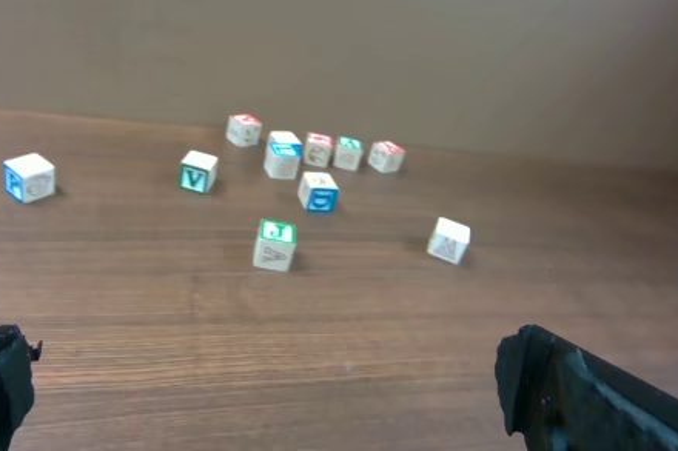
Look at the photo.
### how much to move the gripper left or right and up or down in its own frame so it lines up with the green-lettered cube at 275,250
0.1 cm right, 16.5 cm down

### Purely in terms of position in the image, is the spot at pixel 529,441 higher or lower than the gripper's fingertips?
Lower

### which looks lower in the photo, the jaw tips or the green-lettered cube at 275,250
The jaw tips

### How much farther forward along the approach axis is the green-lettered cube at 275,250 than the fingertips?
Roughly 27.3 cm

